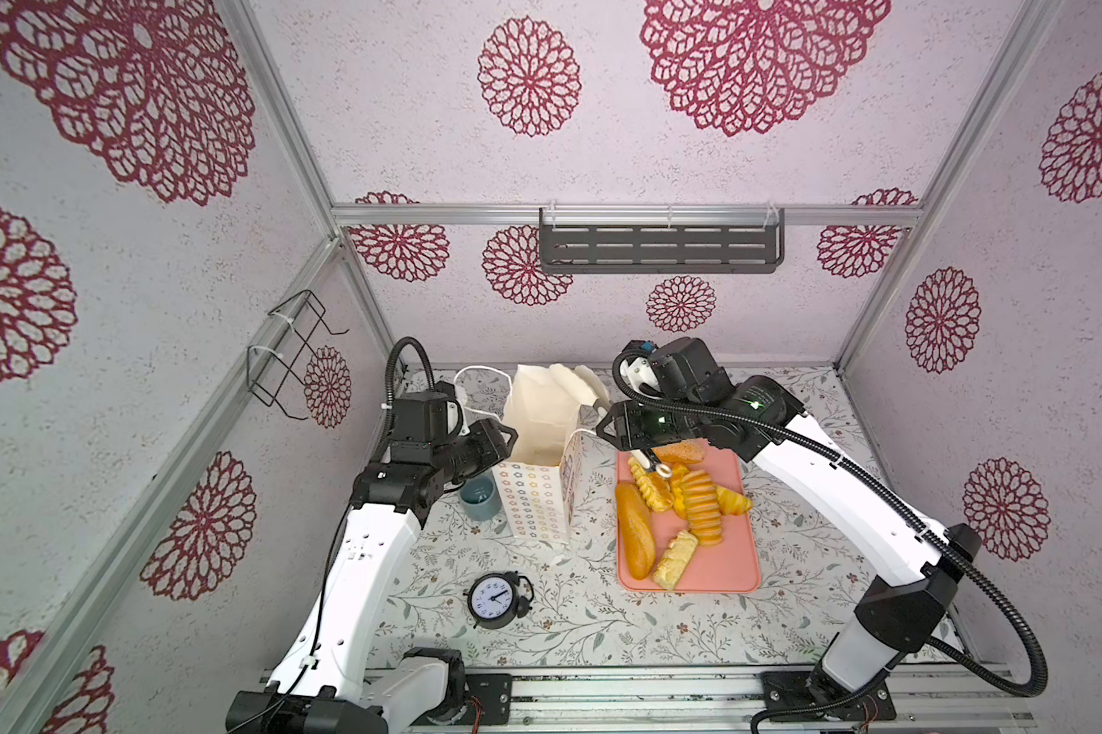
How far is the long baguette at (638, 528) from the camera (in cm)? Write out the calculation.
Physical size ≈ 19.3 cm
Edges: (629, 479), (647, 577)
Apparent size = √((647 - 629)² + (577 - 479)²) = 100 px
Focal length ≈ 470 px
Distance = focal length · physical size / apparent size = 470 · 19.3 / 100 = 90.7 cm
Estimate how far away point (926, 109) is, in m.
0.823
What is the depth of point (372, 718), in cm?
42.3
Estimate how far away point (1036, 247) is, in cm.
72.9
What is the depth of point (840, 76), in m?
0.785
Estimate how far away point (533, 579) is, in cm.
88.6
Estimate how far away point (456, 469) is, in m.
0.632
